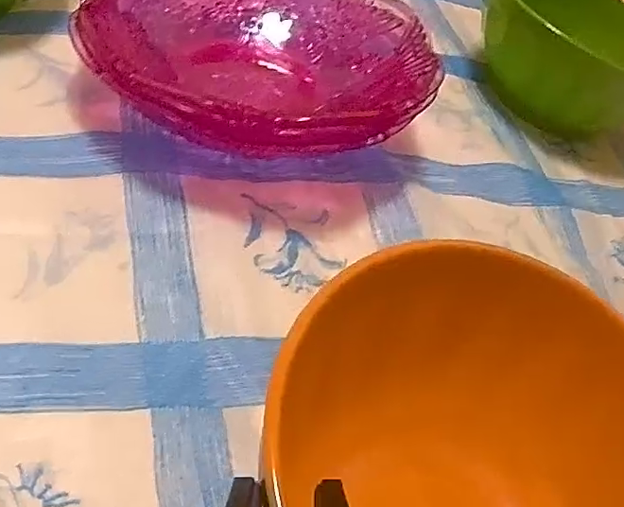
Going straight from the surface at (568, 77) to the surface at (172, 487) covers 0.33 m.
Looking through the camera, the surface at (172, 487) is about 0.22 m away.
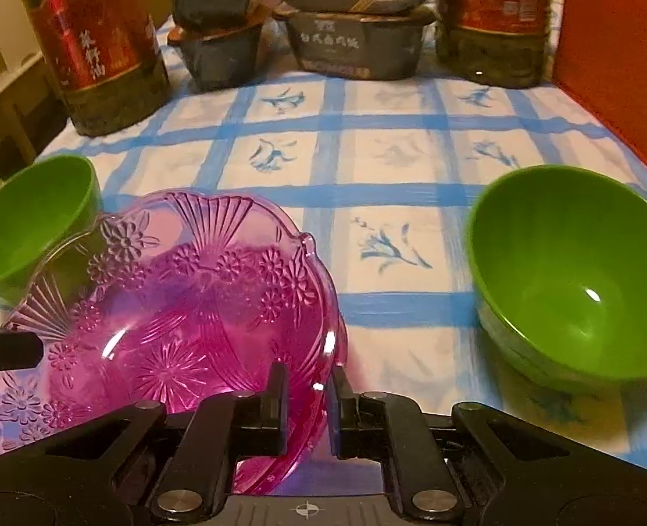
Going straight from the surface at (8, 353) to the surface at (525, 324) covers 0.30 m.
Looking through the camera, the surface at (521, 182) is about 0.25 m away.
